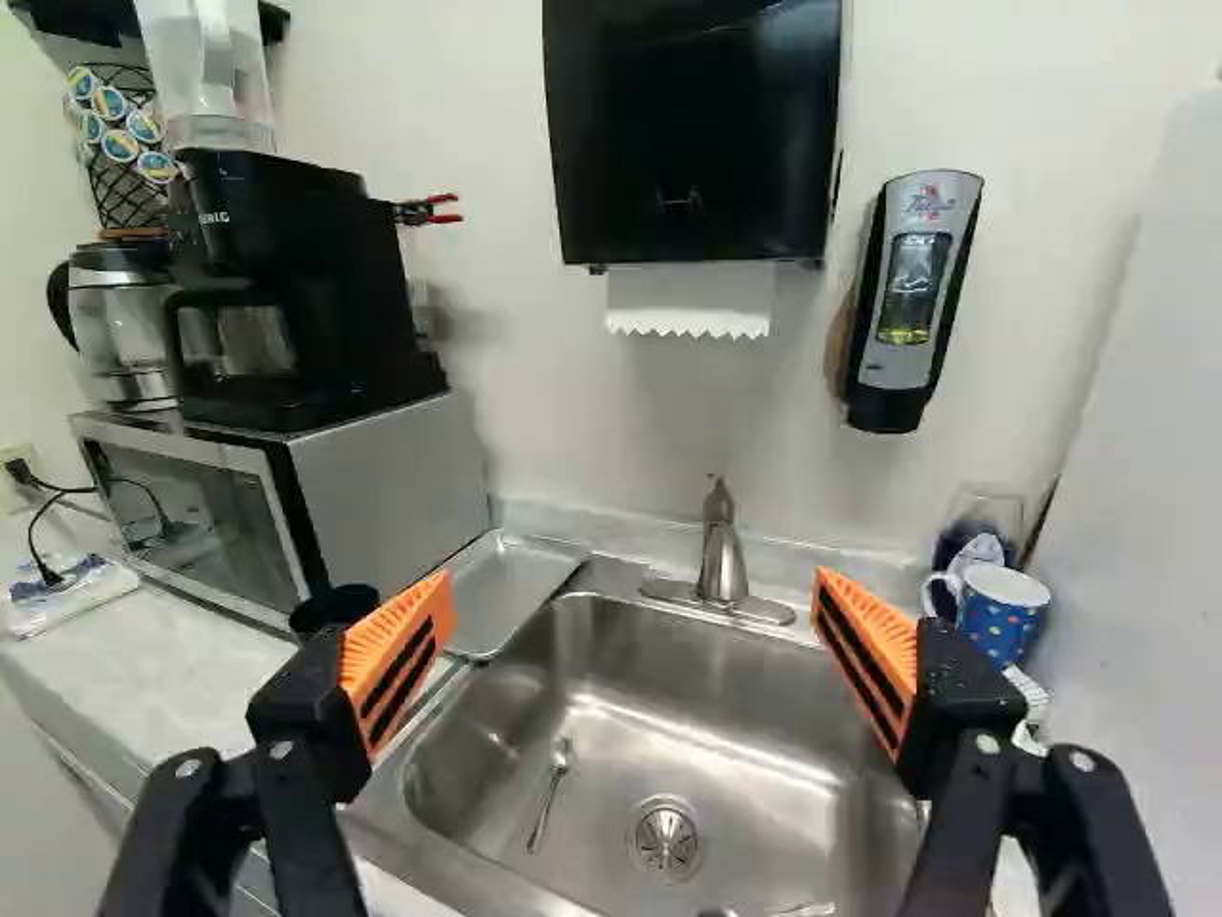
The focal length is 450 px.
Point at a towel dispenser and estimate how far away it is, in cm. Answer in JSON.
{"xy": [692, 134], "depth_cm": 42.8}
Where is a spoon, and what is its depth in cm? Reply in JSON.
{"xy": [550, 793], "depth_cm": 66.7}
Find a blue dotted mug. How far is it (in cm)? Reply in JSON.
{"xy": [1005, 616], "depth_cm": 52.6}
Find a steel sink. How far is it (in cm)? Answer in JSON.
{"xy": [640, 736], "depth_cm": 73.5}
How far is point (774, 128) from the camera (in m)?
0.404
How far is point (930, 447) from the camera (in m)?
0.644
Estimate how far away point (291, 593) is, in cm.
60.3
